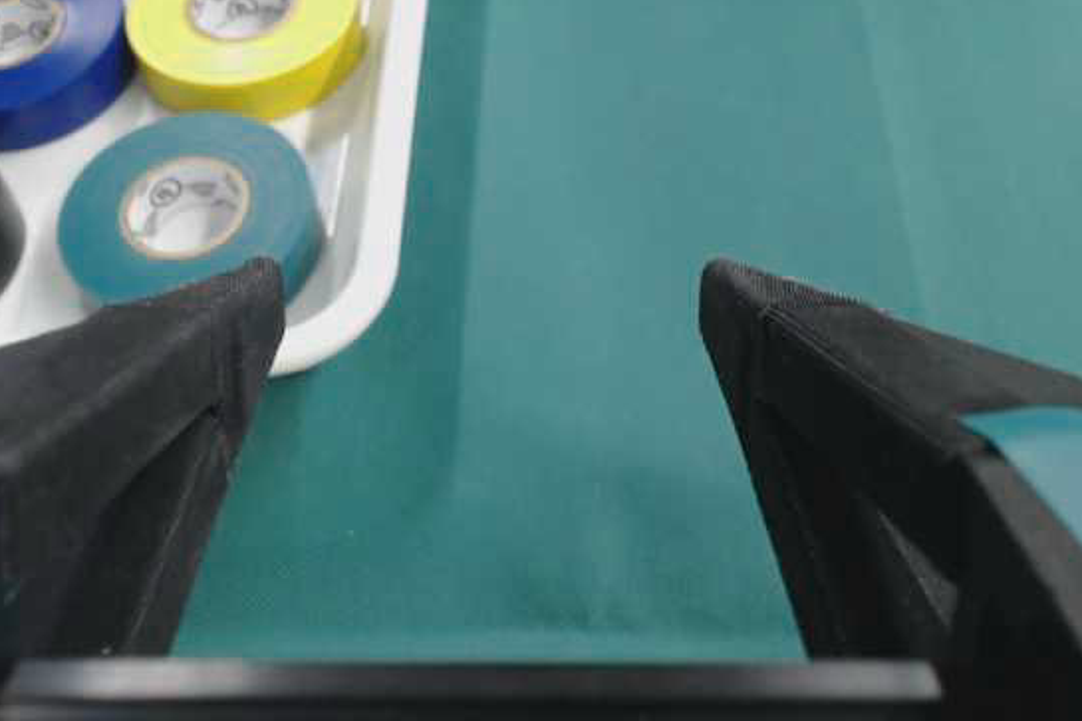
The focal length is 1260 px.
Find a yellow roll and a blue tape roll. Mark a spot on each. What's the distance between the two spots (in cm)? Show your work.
Yellow roll: pixel (241, 24), depth: about 41.8 cm
Blue tape roll: pixel (16, 54), depth: about 41.1 cm
Gap in the image plane: about 7.3 cm
Depth gap = 41.8 - 41.1 = 0.7 cm
Total distance = sqrt(gap in the image plane^2 + depth gap^2) = sqrt(7.3^2 + 0.7^2) = 7.3 cm
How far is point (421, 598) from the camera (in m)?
0.299
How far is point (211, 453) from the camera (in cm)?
14.7
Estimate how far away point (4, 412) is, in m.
0.104
